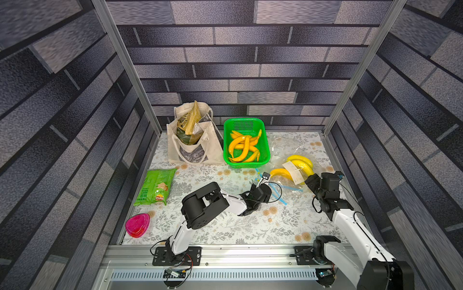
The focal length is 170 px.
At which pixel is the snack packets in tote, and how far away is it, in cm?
(186, 121), 94.9 cm
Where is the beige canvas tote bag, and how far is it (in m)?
(207, 149), 0.920 m
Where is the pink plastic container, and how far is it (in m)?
(137, 225), 0.740 m
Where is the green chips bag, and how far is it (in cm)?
(156, 185), 90.5 cm
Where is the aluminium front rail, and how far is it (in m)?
(272, 270), 0.727 m
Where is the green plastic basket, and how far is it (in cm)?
(248, 126), 121.5 cm
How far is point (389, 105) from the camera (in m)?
0.756
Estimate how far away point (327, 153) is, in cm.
112.2
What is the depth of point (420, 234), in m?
0.638
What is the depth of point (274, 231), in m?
0.823
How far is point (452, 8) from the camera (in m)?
0.539
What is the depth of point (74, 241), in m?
0.609
